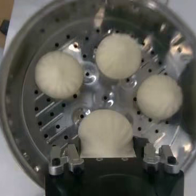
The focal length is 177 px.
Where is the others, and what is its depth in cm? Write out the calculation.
Location: (58, 74)
Edge pixels: (35, 66), (81, 84)
Apparent span = sqrt((81 - 35)^2 + (84 - 66)^2) = 49 px
Real span ≈ 7.3 cm
Depth = focal length * real span / apparent span = 177 * 7.3 / 49 = 26.4 cm
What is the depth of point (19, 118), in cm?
26.9
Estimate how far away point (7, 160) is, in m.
0.427
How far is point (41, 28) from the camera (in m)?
0.258
